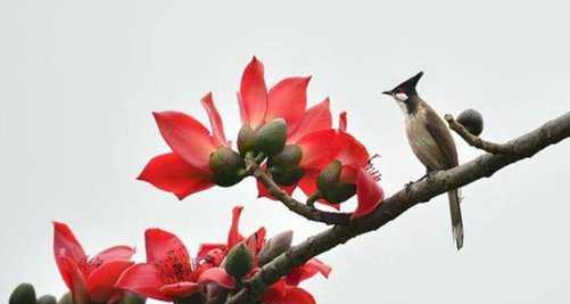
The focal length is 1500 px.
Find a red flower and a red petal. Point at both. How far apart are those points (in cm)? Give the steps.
Red flower: at (187, 152), depth ≈ 162.9 cm
Red petal: at (174, 175), depth ≈ 162.7 cm
Offset in the image plane ≈ 2.9 cm
Depth offset = 162.9 − 162.7 = 0.2 cm
Distance = √(offset in the image plane² + depth offset²) = √(2.9² + 0.2²) = 2.9 cm
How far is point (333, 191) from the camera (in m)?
1.566
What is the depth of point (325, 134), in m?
1.594
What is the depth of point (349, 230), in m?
1.470
